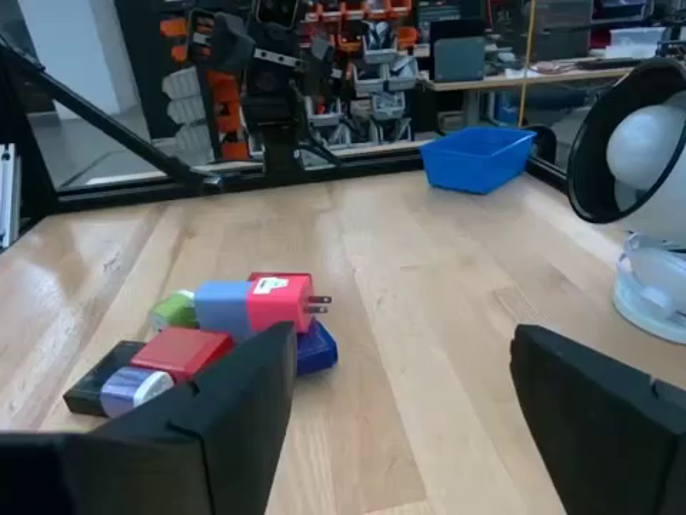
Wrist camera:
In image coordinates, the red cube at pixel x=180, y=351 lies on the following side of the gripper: left.
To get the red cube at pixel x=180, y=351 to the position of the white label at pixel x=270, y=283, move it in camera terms 0.062 m right, 0.047 m up and 0.011 m forward.
